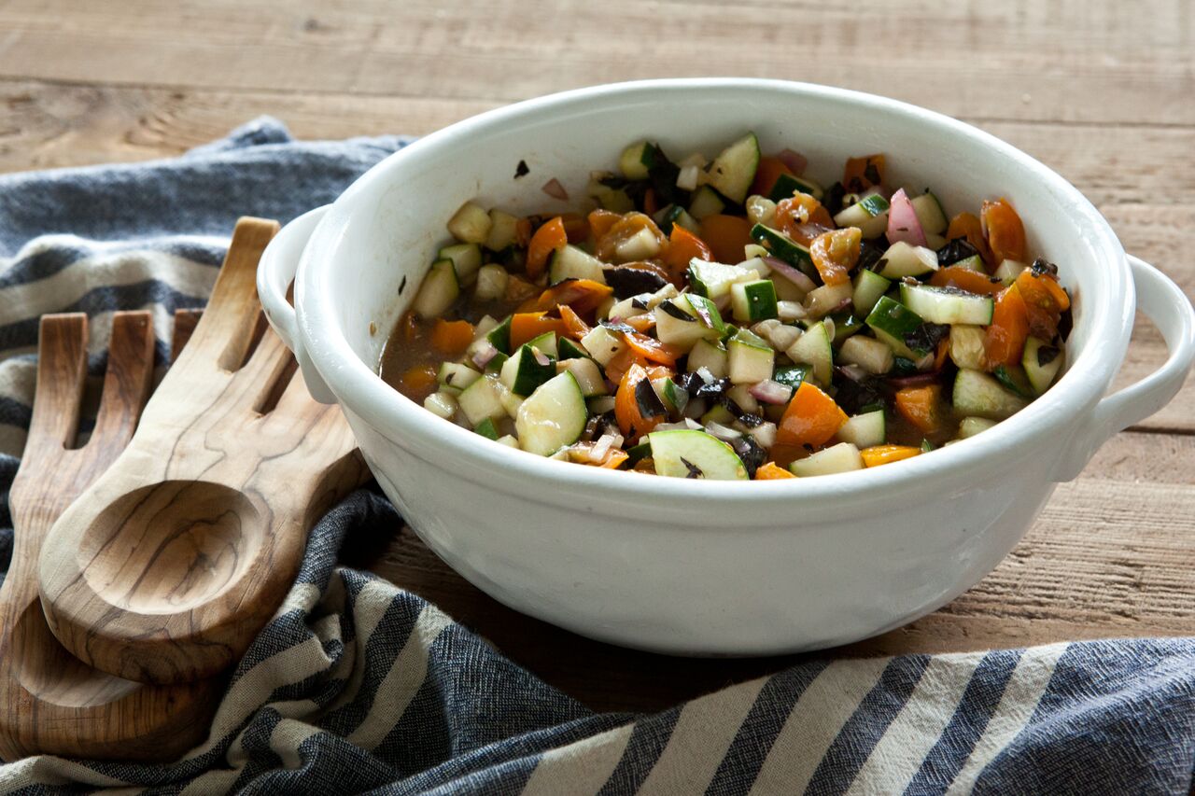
Identify the larger of the bowl rim and the diced cucumber near (947, 305).
the bowl rim
Now determine: the bowl rim or the olive wood utensil near (201, 498), which is farther from the camera?
the olive wood utensil
How wide does the olive wood utensil near (201, 498) measure? I need it in centimeters.
6.7 centimetres
